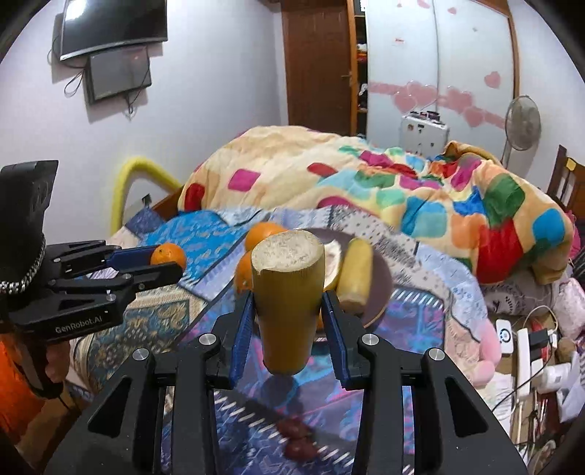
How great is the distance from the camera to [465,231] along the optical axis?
0.404 meters

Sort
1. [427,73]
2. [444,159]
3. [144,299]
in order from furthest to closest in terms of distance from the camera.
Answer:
[427,73] > [444,159] > [144,299]

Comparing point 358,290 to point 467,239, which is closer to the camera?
point 358,290

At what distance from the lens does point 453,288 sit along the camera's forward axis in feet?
1.259

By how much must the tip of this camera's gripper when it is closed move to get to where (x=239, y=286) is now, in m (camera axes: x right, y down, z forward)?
(-0.050, 0.010, 0.104)

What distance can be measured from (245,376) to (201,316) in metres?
0.096

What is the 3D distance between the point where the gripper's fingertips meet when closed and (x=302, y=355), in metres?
0.036

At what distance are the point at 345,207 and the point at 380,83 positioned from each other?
1.757 m

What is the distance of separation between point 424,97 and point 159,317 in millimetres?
2142

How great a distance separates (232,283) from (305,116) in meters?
2.735

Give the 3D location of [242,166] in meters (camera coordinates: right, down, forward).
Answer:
(-0.138, -0.243, 0.688)

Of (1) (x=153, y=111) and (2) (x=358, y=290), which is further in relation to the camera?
(1) (x=153, y=111)

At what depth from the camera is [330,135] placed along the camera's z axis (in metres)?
0.934

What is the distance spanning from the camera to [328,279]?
9.93 inches

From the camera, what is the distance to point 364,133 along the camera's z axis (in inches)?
71.98

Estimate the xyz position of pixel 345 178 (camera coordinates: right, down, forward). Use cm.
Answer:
(15.4, -16.5, 55.6)

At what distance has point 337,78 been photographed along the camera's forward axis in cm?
201.0

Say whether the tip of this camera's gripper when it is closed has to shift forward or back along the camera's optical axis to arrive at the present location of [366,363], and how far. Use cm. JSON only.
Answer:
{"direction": "back", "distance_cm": 6.1}

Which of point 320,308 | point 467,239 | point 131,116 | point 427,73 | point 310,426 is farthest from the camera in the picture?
point 427,73

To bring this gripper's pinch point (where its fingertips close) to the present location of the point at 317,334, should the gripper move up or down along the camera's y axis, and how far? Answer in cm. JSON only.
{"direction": "down", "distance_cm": 5.3}

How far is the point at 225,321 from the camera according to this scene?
0.299 ft

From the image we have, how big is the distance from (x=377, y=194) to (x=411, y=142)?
3.939ft

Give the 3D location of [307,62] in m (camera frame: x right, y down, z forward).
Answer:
(0.253, -2.094, 2.013)

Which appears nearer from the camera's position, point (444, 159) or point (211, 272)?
point (211, 272)

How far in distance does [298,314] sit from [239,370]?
0.044 m

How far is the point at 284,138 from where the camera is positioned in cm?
81.0

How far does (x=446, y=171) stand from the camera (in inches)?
30.10
